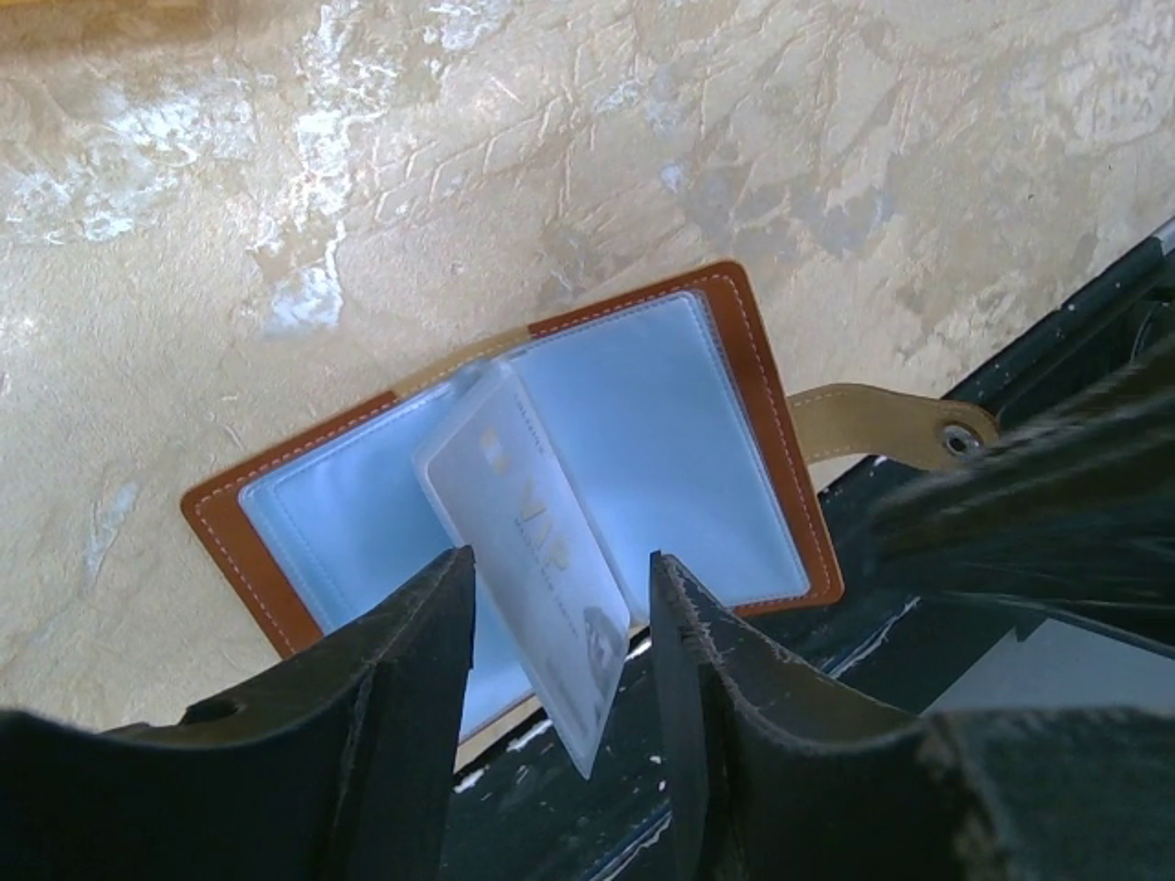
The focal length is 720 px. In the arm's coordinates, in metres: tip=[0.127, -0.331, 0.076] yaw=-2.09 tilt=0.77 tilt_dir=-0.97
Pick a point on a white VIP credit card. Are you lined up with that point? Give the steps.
White VIP credit card: at (496, 485)
Going straight down, the gripper lands at: (524, 535)
Error right in the picture ~ -0.006 m
Error up in the picture ~ 0.012 m
Picture right, in the arm's axes = (cos(yaw), sin(yaw)) = (cos(-2.09), sin(-2.09)) = (-0.496, -0.868)
Picture up, in the arm's axes = (-sin(yaw), cos(yaw)) = (0.868, -0.496)
Move = error right * picture right + error up * picture up = -0.006 * (-0.496, -0.868) + 0.012 * (0.868, -0.496) = (0.013, -0.001) m
Target = tip + move = (0.127, -0.331) + (0.013, -0.001) = (0.140, -0.332) m
Length of the move = sqrt(0.013**2 + (-0.001)**2) = 0.013 m
Lined up (within 0.02 m)? 0.013 < 0.02, so yes
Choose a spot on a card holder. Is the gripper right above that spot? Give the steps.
Card holder: at (654, 390)
Going straight down, the gripper lands at: (524, 535)
Error right in the picture ~ 0.037 m
Error up in the picture ~ 0.032 m
Picture right, in the arm's axes = (cos(yaw), sin(yaw)) = (cos(-2.09), sin(-2.09)) = (-0.496, -0.868)
Picture up, in the arm's axes = (-sin(yaw), cos(yaw)) = (0.868, -0.496)
Move = error right * picture right + error up * picture up = 0.037 * (-0.496, -0.868) + 0.032 * (0.868, -0.496) = (0.009, -0.048) m
Target = tip + move = (0.127, -0.331) + (0.009, -0.048) = (0.136, -0.379) m
Length of the move = sqrt(0.009**2 + (-0.048)**2) = 0.049 m
Lined up (within 0.02 m)? 0.049 >= 0.02, so no
